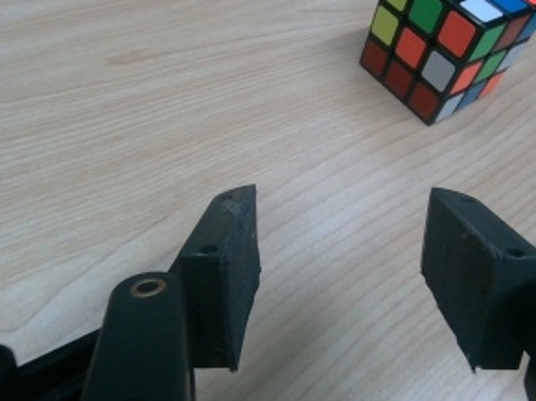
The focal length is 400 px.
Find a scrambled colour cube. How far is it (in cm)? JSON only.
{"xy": [454, 45], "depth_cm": 17.2}
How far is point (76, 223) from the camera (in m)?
0.14
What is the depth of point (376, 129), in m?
0.20
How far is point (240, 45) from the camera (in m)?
0.21
